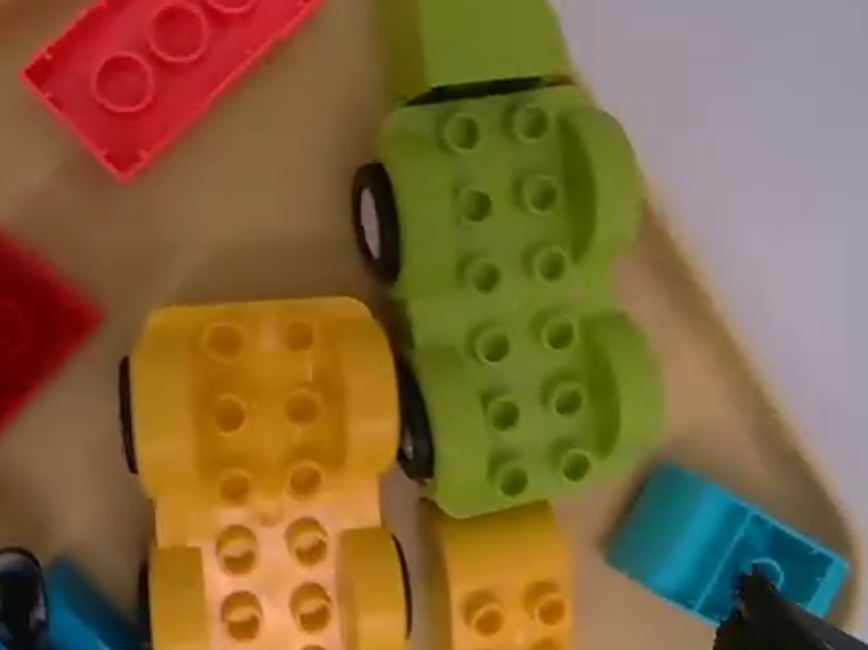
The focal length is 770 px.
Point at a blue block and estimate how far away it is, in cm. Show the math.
Pixel: (690, 537)
Endpoints: (696, 614), (757, 509)
Size in pixels = sqrt((757 - 696)^2 + (614 - 509)^2) = 121 px
Real size: about 3.2 cm
Depth = focal length * real size / size in pixels = 770 * 3.2 / 121 = 20.4 cm
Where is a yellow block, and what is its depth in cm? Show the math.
Pixel: (497, 566)
Endpoints: (431, 617), (570, 609)
Size in pixels = sqrt((570 - 431)^2 + (617 - 609)^2) = 139 px
Real size: about 3.5 cm
Depth = focal length * real size / size in pixels = 770 * 3.5 / 139 = 19.4 cm
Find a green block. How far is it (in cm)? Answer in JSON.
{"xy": [466, 12], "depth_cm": 16.3}
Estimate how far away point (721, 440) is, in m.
0.217
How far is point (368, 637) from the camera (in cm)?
17.3
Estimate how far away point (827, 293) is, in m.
0.219
